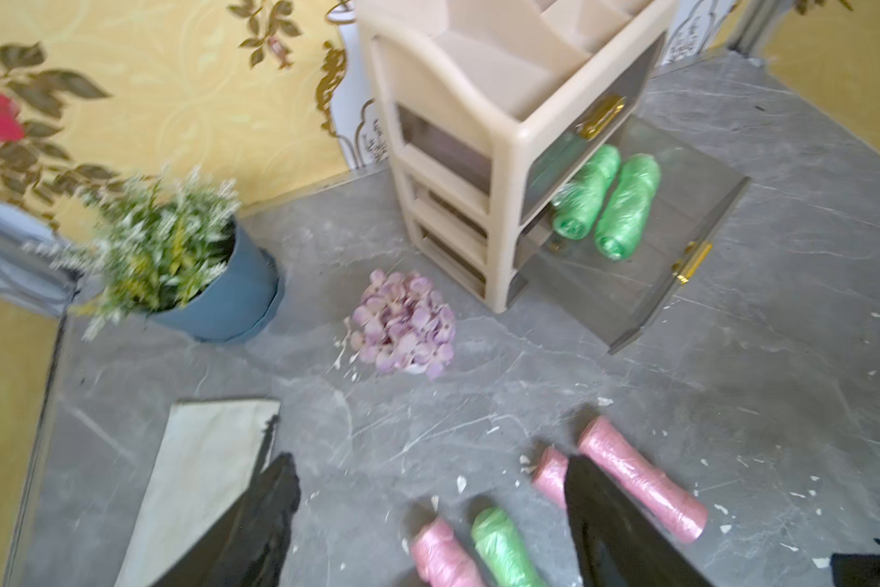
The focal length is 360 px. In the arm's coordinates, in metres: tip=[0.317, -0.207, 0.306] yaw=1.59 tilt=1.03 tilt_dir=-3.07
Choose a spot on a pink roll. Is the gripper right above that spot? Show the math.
Pink roll: pixel (551, 475)
Going straight down, the gripper lands at: (453, 501)
Error right in the picture ~ 0.088 m
Error up in the picture ~ 0.018 m
Picture right, in the arm's axes = (cos(yaw), sin(yaw)) = (cos(1.59), sin(1.59)) = (-0.019, 1.000)
Picture up, in the arm's axes = (-sin(yaw), cos(yaw)) = (-1.000, -0.019)
Move = error right * picture right + error up * picture up = 0.088 * (-0.019, 1.000) + 0.018 * (-1.000, -0.019) = (-0.020, 0.088) m
Goal = tip + move = (0.317, -0.207) + (-0.020, 0.088) = (0.297, -0.119) m
Distance to move = sqrt((-0.020)**2 + 0.088**2) = 0.090 m
Lined up (within 0.02 m)? 0.090 >= 0.02, so no
